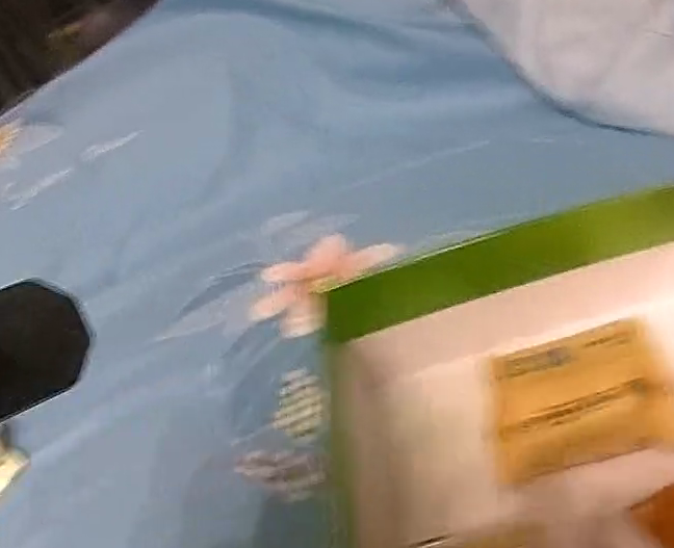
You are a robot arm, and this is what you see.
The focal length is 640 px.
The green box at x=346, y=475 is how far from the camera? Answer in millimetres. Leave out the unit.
231
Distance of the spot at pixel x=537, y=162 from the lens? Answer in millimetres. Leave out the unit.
488
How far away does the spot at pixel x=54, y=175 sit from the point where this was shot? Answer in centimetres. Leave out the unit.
64
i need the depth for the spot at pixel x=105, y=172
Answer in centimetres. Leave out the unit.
64
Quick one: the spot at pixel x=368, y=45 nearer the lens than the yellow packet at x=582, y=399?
No.
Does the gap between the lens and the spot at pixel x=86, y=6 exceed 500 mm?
Yes.
